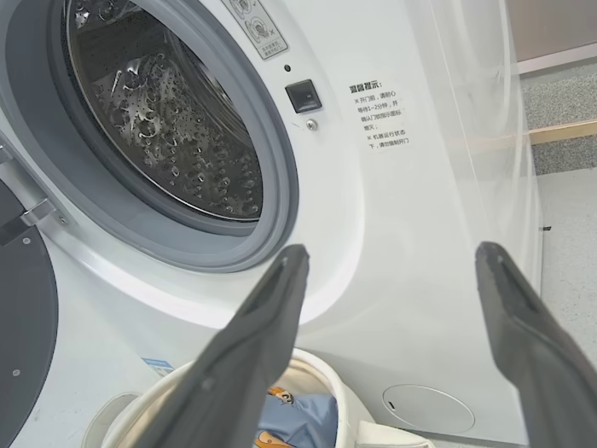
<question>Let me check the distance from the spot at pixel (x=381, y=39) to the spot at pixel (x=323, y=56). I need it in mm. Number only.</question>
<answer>41</answer>
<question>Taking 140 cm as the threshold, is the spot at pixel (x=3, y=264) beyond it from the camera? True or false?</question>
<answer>False.</answer>
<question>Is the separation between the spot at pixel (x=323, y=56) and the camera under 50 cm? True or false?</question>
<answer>True.</answer>
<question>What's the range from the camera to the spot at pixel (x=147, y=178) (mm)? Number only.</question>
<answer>599</answer>
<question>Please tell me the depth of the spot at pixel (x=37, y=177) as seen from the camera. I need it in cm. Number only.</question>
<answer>56.7</answer>
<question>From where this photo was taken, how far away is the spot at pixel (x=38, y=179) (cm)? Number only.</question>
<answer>56.8</answer>
